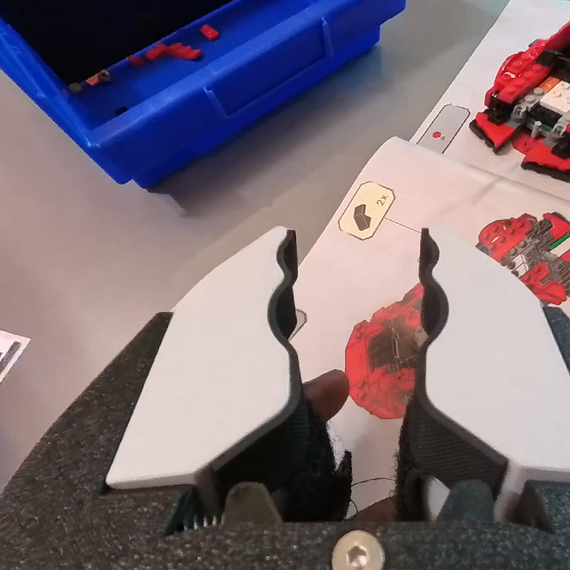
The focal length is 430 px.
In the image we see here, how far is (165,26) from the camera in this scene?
1.101 ft

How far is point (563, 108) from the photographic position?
7.83 inches

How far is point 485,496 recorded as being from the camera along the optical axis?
5.6cm

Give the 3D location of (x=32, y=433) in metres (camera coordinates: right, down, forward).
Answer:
(-0.104, 0.063, 0.216)

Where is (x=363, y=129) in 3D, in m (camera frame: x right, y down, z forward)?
(0.051, -0.095, 0.250)

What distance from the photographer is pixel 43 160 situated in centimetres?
30.9

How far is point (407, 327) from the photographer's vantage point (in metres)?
0.171

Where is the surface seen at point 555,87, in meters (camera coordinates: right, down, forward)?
(0.149, -0.108, 0.205)

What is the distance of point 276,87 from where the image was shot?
243 mm

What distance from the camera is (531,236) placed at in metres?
0.164

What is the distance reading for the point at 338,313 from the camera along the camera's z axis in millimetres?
186

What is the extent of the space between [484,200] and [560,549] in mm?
160

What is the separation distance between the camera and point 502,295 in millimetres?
89
